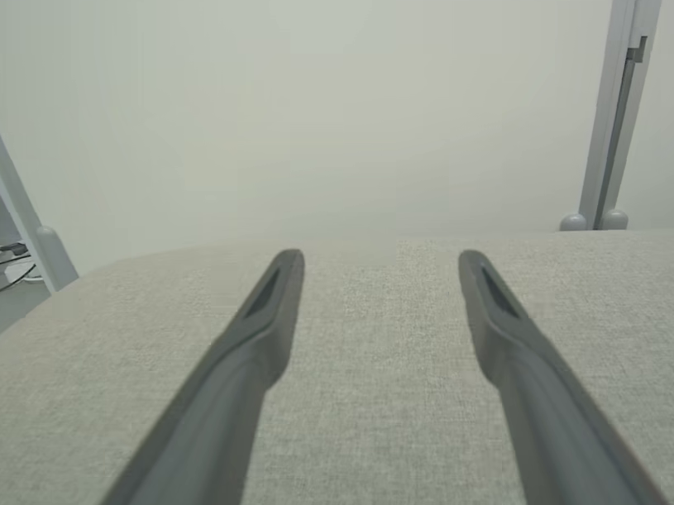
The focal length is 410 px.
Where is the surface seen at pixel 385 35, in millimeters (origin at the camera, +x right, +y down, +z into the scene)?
(67, -302, 549)

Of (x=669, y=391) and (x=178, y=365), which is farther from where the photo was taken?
(x=178, y=365)

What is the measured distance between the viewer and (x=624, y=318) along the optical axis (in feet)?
0.76

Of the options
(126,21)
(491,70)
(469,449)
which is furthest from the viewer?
(126,21)

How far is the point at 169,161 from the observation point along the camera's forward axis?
73.4 cm

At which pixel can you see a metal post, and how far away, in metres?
[615, 88], 0.519 metres

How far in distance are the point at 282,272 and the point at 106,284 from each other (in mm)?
361

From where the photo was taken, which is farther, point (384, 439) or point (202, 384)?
point (384, 439)

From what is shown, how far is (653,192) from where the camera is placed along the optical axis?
58.9 cm

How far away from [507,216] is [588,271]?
38.6 centimetres

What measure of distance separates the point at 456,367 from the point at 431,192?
46.9 centimetres

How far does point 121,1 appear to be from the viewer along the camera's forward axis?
1.990 feet

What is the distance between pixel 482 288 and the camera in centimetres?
8.5

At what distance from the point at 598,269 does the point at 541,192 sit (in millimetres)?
372

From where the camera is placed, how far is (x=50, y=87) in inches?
27.78

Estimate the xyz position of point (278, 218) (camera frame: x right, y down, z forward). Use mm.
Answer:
(-102, -61, 747)

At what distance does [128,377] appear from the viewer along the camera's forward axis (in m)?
0.27

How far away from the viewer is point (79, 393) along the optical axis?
0.27 m
